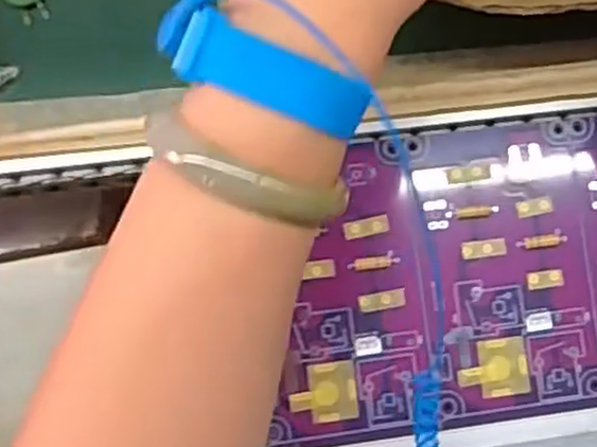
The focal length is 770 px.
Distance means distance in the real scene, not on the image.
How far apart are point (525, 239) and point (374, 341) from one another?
0.090 m

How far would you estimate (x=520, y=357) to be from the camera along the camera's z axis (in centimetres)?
36.0

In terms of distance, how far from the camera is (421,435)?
31.5 centimetres

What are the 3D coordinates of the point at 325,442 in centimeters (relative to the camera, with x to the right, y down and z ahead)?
(1.5, 10.6, 37.1)

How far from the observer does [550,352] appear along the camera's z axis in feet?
1.173

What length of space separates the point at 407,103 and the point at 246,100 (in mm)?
127

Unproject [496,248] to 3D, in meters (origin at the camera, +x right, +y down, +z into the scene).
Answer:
(0.100, 0.012, 0.369)

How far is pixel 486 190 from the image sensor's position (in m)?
0.375

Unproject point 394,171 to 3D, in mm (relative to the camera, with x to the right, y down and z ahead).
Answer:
(51, -26, 383)

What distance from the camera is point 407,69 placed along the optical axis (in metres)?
0.372

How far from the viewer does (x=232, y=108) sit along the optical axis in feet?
0.858

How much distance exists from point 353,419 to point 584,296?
12.9cm

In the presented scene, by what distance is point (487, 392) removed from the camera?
360 millimetres

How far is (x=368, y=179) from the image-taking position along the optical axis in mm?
384

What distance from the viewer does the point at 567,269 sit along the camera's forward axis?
1.187 feet
